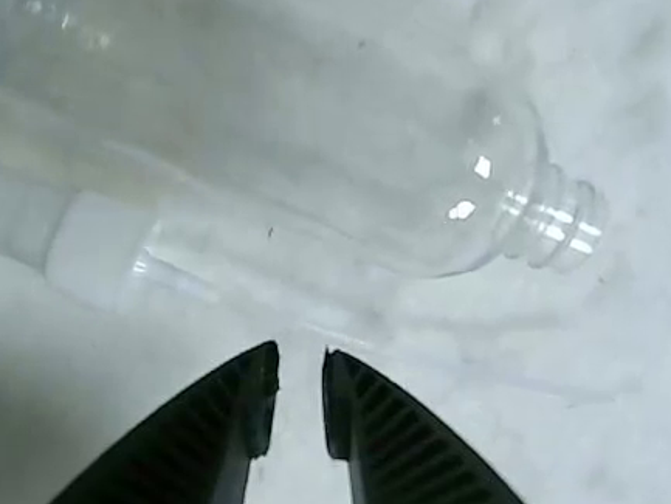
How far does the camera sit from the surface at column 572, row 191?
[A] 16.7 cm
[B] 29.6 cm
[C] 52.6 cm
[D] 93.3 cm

[A] 16.7 cm

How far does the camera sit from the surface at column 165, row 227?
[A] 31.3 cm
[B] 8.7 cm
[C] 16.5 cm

[C] 16.5 cm

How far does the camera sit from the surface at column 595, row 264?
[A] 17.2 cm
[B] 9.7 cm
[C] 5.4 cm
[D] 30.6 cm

[A] 17.2 cm

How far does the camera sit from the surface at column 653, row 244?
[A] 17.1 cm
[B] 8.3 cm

[A] 17.1 cm

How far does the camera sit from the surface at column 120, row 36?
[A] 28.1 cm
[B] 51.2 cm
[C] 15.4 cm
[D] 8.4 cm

[C] 15.4 cm

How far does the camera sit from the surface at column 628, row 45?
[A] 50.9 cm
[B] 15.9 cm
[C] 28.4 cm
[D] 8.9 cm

[B] 15.9 cm

